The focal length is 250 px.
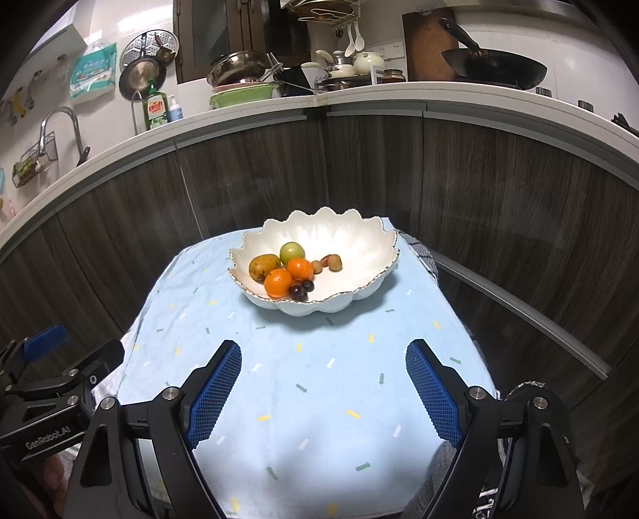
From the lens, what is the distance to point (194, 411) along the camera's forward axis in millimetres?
64

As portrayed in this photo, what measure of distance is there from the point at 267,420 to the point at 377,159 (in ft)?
1.96

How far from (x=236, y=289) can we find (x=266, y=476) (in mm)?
324

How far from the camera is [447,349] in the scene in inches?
11.00

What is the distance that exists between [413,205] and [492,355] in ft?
1.39

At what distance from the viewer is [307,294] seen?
0.38m

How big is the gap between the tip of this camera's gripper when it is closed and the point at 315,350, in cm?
19.4

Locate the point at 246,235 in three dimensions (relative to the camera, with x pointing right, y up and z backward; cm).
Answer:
(-14.7, 7.5, -45.1)

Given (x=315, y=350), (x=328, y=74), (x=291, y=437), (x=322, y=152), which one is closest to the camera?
(x=291, y=437)

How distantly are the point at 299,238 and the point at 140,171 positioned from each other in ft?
1.49

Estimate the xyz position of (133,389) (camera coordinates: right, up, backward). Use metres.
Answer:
(-0.280, -0.169, -0.254)

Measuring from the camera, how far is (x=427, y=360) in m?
0.09

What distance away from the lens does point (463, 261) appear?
482 mm

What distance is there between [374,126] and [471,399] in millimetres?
614

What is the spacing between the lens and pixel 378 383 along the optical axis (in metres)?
0.26

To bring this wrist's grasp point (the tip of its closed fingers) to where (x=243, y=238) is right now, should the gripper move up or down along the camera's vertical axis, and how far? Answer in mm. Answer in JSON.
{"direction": "up", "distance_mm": 106}

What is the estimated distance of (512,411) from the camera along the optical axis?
0.195 ft

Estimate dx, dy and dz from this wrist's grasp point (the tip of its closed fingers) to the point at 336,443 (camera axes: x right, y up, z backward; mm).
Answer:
(12, -134, -78)

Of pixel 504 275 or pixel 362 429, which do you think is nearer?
pixel 362 429

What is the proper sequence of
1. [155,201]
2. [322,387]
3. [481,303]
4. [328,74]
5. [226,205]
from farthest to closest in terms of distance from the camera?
[328,74] → [226,205] → [155,201] → [481,303] → [322,387]

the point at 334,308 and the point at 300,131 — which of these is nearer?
the point at 334,308

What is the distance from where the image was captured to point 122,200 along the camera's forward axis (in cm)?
45.6

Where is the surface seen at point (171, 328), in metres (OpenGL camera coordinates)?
(-0.260, -0.092, -0.356)

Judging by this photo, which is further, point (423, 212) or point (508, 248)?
point (423, 212)

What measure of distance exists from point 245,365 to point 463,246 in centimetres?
47.3

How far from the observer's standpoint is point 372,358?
291 millimetres

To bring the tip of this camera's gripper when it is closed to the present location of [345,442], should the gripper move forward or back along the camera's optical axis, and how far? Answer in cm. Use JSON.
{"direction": "forward", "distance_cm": 7.7}
